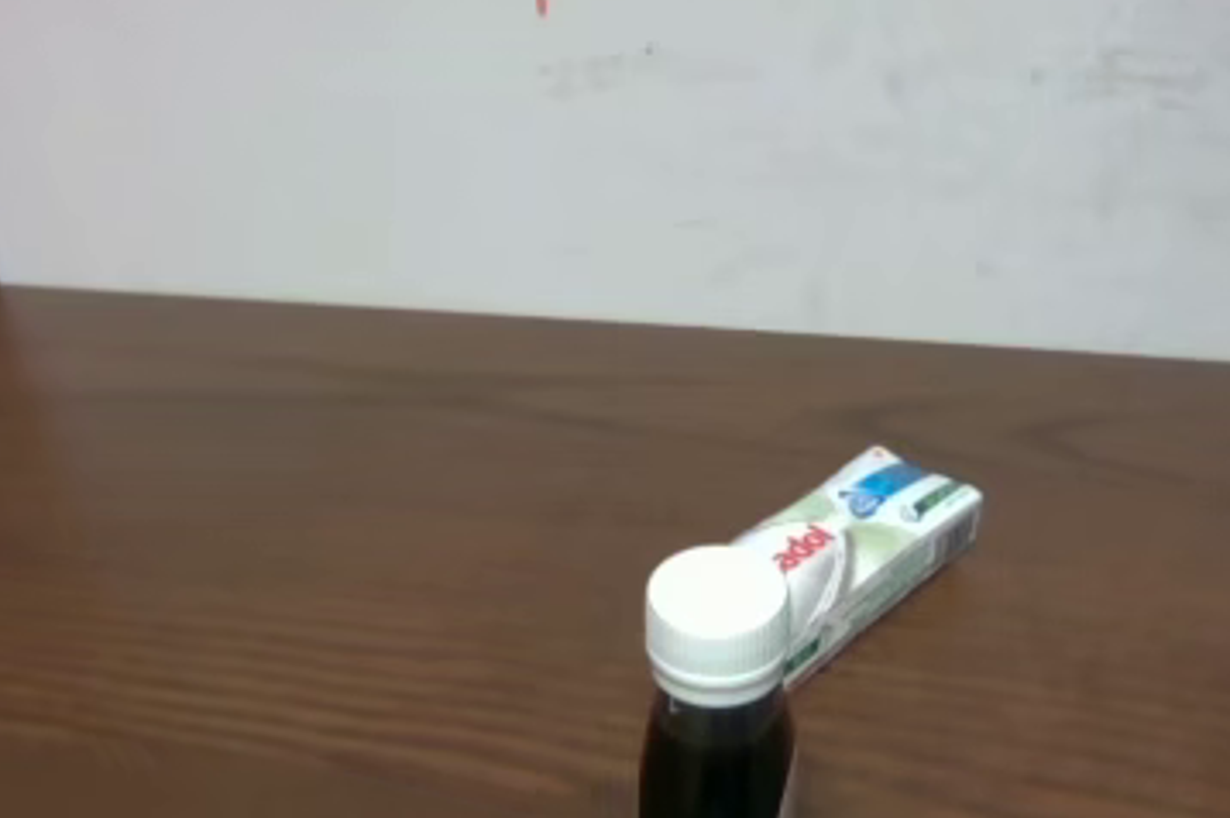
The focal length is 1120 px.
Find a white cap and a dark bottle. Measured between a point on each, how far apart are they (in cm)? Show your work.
White cap: pixel (723, 616), depth ≈ 22.7 cm
Dark bottle: pixel (723, 730), depth ≈ 23.4 cm
Gap in the image plane ≈ 2.4 cm
Depth gap = 23.4 - 22.7 = 0.7 cm
Distance = sqrt(gap in the image plane^2 + depth gap^2) = sqrt(2.4^2 + 0.7^2) = 2.5 cm
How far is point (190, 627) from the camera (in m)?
0.393
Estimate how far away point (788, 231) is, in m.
0.592
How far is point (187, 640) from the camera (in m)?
0.387
